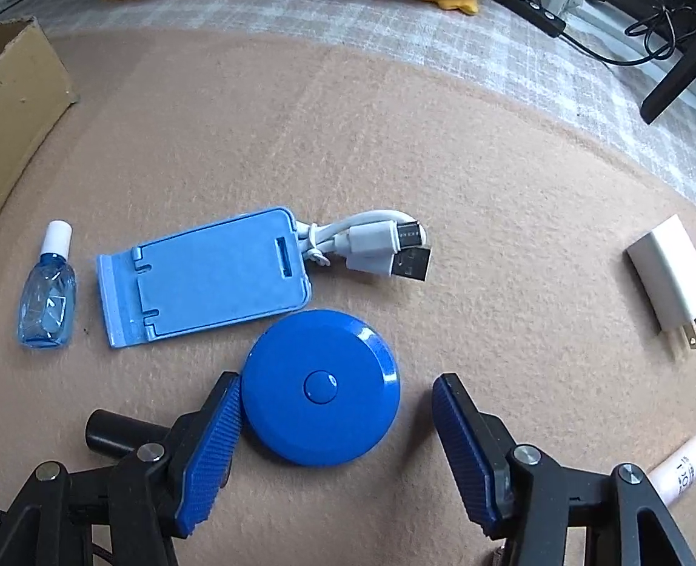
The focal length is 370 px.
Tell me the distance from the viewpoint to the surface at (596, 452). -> 11.7 centimeters
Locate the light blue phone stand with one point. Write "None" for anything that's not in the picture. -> (205, 276)
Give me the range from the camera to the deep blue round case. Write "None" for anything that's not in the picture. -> 10.8 centimeters
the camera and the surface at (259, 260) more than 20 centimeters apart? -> No
